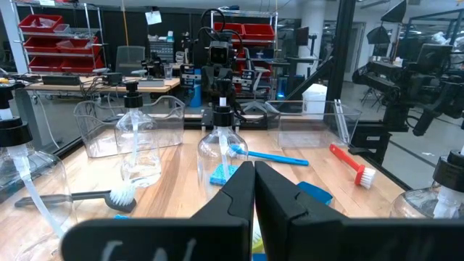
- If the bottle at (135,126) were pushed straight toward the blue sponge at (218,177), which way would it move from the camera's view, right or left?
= right
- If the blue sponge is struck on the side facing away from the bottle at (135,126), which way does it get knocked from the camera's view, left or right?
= left
